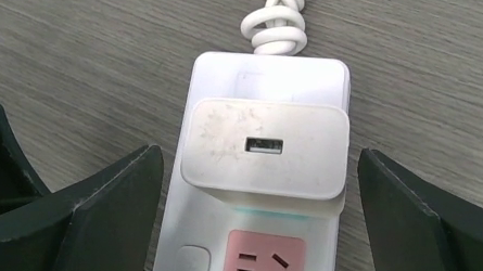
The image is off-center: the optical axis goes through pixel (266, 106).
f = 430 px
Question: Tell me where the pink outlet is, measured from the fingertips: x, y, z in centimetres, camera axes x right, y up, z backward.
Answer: [0.1, -5.0, -2.8]

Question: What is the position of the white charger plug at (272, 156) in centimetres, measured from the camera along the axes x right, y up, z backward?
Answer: [0.2, -1.6, -13.5]

